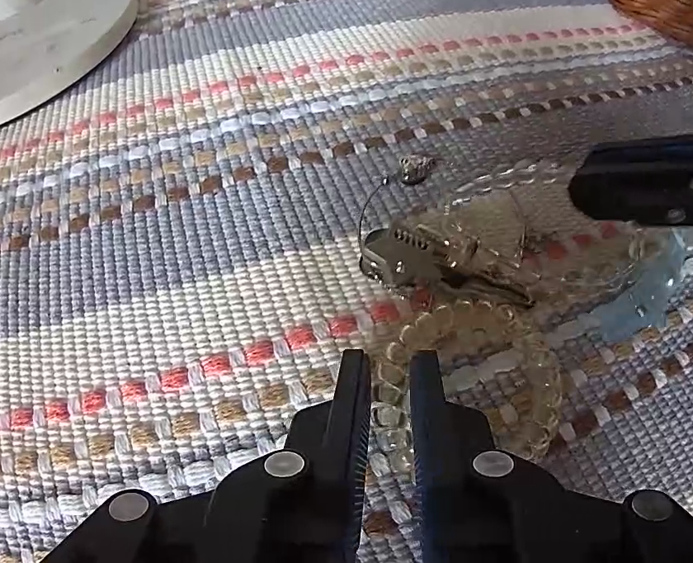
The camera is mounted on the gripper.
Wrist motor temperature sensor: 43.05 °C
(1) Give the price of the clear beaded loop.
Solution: Can't tell the price from the photo.
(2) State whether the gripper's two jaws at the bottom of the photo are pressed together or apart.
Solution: The two jaws are apart, with a gap between them.
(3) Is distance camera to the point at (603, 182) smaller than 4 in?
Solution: Nope
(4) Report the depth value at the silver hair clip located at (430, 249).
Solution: 6.0 in
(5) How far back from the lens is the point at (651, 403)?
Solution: 5.2 in
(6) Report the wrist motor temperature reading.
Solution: 43.05 °C
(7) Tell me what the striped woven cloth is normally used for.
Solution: It is normally used to cover a surface such as a floor or table.
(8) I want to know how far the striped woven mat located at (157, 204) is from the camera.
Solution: 6.8 in
